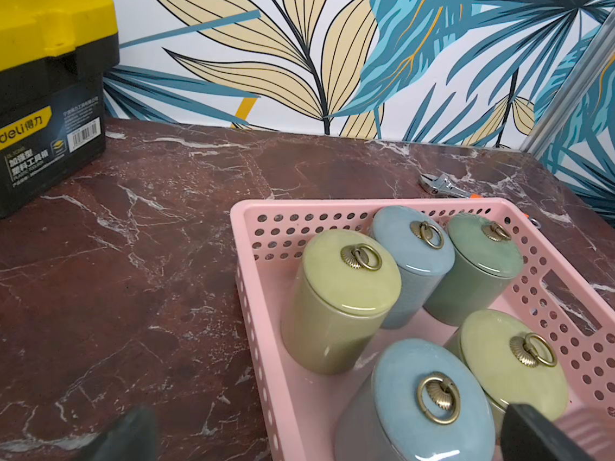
[request] is the light blue tea canister at x=413, y=444 on the left or right of the robot's hand in this shot?
A: right B: left
[reply] A
[request] To get the light blue tea canister at x=413, y=444 to the yellow-green canister at x=345, y=292, which way does it have to go in the frame: down or up?
A: down B: up
[reply] B
[request] To withdraw sideways from the yellow-green canister at x=345, y=292, should the gripper move to the left or to the right?
A: left B: right
[reply] A
